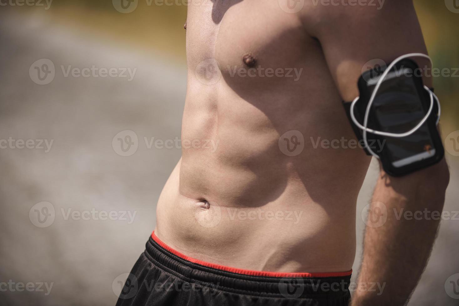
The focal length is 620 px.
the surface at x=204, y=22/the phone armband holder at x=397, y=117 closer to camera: the phone armband holder at x=397, y=117
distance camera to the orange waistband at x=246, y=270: 91.9 cm
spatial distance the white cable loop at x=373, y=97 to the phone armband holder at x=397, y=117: 4.1 cm
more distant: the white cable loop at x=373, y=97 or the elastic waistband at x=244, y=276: the elastic waistband
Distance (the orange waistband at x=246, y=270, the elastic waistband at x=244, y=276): 0.9 cm
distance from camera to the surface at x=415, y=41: 80.5 cm
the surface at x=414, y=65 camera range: 79.1 cm
